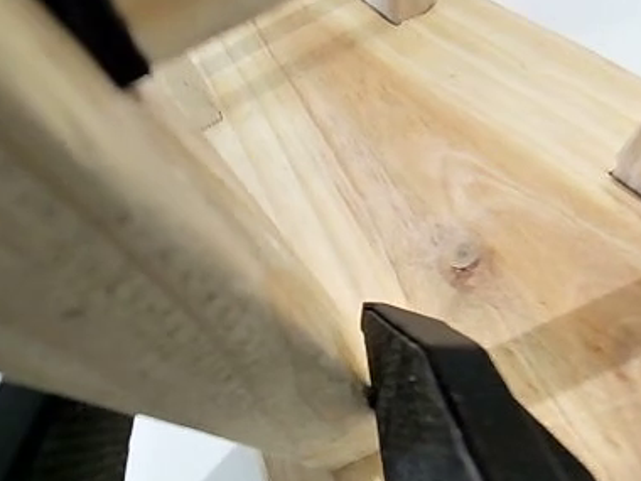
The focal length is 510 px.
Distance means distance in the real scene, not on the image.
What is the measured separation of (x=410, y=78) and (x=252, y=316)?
16.4 centimetres

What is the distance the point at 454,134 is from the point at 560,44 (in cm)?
7.1

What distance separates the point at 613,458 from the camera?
0.10 meters

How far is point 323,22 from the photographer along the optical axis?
0.803 feet

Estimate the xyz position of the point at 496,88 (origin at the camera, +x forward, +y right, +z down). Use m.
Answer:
(0.189, 0.060, -0.052)

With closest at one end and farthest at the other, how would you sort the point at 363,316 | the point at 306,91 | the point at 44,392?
the point at 44,392, the point at 363,316, the point at 306,91

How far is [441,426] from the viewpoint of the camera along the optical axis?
0.06 m

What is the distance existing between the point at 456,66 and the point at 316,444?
159 millimetres

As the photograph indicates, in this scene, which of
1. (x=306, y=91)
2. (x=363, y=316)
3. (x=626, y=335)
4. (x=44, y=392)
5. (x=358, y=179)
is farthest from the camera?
(x=306, y=91)

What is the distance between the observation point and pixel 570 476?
0.06 m

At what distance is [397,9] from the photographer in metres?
0.23

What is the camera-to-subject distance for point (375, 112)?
19.0 centimetres

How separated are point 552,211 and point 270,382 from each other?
10.7cm

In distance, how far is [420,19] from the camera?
23.6 centimetres

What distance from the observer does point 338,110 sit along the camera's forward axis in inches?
7.74

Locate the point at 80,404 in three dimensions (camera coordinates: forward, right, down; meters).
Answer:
(0.063, -0.031, 0.021)

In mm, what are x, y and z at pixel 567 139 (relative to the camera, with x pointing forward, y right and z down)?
(164, 72, -29)

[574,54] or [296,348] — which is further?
[574,54]

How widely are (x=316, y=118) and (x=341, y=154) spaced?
0.03 m

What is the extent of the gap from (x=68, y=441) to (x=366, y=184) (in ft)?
0.40

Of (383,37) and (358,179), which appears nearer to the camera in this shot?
(358,179)

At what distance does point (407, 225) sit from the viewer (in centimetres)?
14.9
